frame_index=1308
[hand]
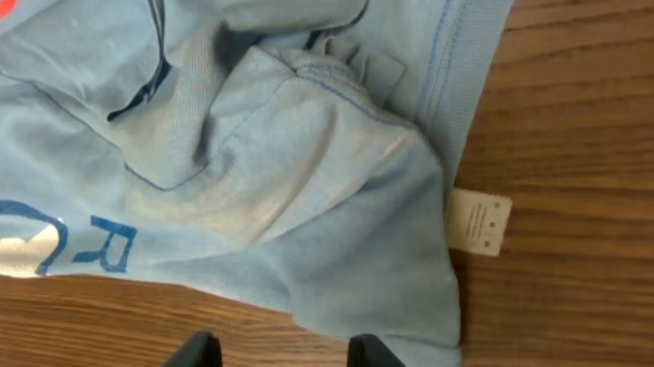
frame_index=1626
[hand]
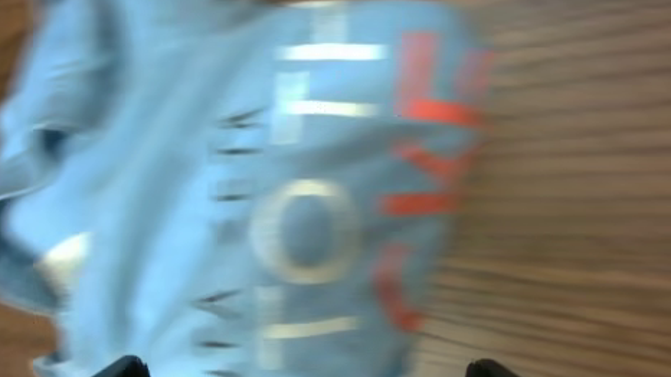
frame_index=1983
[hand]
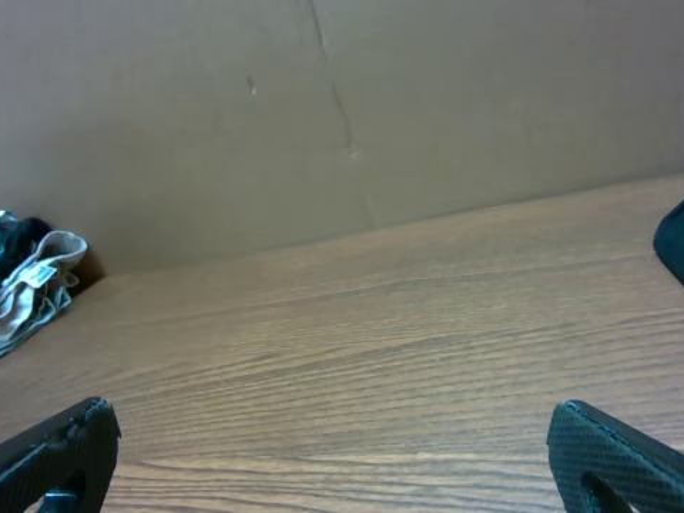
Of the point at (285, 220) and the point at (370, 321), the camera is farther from the point at (285, 220).
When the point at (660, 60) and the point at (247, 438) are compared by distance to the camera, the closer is the point at (247, 438).
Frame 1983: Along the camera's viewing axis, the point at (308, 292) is 0.537 m out.
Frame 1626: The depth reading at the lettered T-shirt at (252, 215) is 0.165 m.
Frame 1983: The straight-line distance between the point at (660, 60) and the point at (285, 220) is 0.478 m.
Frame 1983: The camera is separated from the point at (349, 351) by 0.420 m.
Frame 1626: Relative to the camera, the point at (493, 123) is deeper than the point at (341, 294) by 0.033 m.
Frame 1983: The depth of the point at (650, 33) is 0.481 m.
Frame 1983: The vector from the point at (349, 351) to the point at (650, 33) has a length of 0.450 m.
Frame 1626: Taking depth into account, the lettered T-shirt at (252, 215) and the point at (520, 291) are 0.125 m apart.
